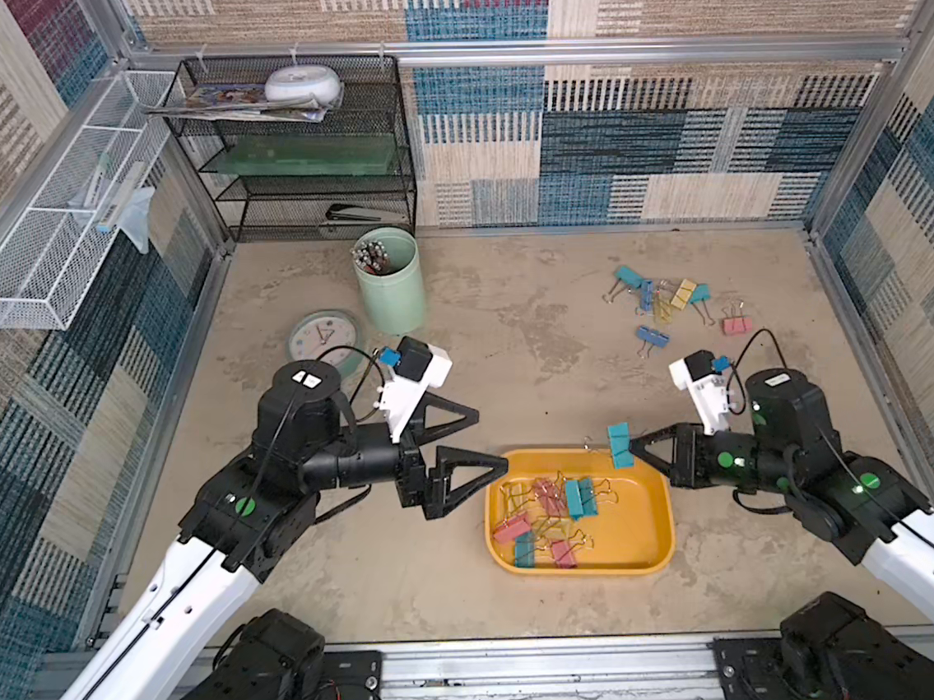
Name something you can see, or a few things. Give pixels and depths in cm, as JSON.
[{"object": "yellow storage tray", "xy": [525, 462], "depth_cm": 92.3}, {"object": "pink binder clip in tray", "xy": [508, 531], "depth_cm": 84.4}, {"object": "teal binder clip in tray", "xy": [525, 543], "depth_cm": 83.6}, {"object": "yellow binder clip", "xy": [517, 495], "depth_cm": 87.8}, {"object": "green pen cup", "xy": [388, 260], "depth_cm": 96.4}, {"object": "green round clock", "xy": [316, 332], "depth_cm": 104.4}]
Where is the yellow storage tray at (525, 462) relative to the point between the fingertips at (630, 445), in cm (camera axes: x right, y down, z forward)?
-11.8, 6.9, 17.6
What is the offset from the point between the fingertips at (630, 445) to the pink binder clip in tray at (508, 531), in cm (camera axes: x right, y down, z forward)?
-14.4, 14.1, 9.7
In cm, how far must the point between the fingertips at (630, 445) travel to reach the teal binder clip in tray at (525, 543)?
21.6
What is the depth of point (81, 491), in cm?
84.6
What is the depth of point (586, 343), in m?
1.062
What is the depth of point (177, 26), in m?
0.927
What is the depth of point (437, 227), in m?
1.264
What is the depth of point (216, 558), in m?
0.469
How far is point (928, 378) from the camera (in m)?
0.970
